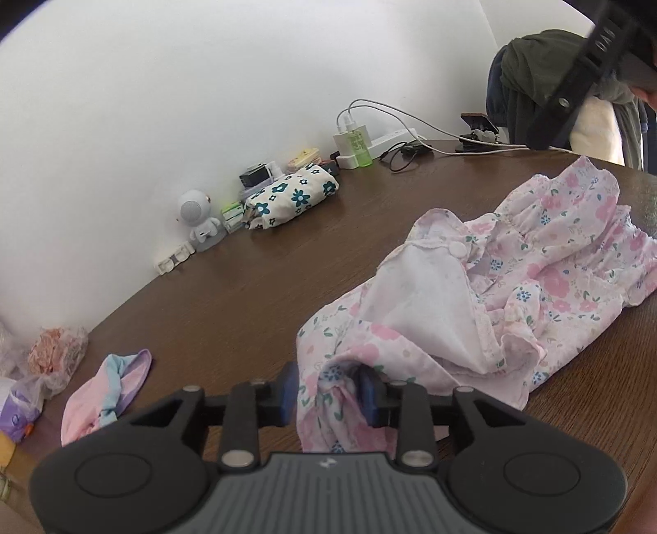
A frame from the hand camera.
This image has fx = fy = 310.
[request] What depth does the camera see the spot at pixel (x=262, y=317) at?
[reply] 32.8 cm or so.
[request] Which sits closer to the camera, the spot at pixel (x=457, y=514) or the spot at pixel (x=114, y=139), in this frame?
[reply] The spot at pixel (x=457, y=514) sits closer.
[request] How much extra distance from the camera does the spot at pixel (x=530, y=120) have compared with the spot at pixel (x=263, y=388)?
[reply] by 50.5 cm
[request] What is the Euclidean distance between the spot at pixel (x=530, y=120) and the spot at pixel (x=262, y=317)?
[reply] That's roughly 85.8 cm.
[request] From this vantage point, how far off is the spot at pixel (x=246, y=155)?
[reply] 65.2 cm from the camera.
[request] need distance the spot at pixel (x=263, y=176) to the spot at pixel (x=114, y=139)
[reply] About 37.2 cm, straight-line.
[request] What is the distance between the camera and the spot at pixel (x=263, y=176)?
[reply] That's 62.2 cm.
